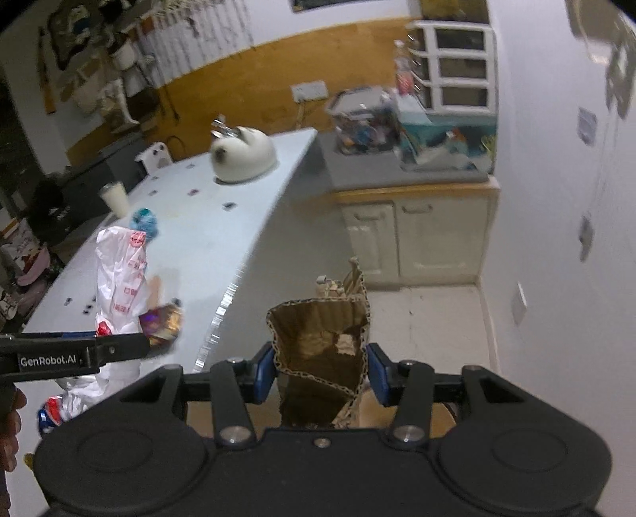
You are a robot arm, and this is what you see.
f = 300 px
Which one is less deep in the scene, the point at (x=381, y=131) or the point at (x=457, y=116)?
The point at (x=457, y=116)

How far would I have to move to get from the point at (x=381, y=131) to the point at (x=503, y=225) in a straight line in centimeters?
56.3 cm

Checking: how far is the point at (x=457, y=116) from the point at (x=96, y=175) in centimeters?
185.3 cm

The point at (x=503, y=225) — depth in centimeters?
82.3 cm

